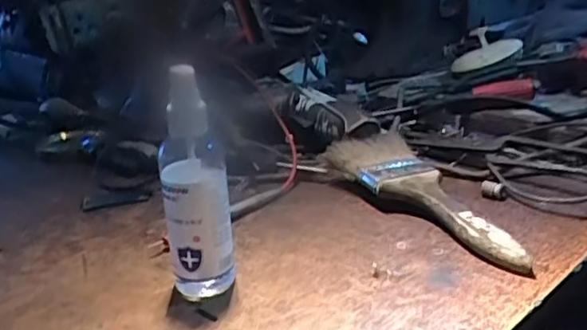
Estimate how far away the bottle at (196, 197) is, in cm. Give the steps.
Endpoints: (179, 64), (209, 297)
Physical span ~ 14.2 cm
Span in pixels = sqrt((209 - 179)**2 + (297 - 64)**2) = 235 px
Focal length ~ 620 px
Distance = focal length * physical span / span in pixels = 620 * 14.2 / 235 = 37.5 cm
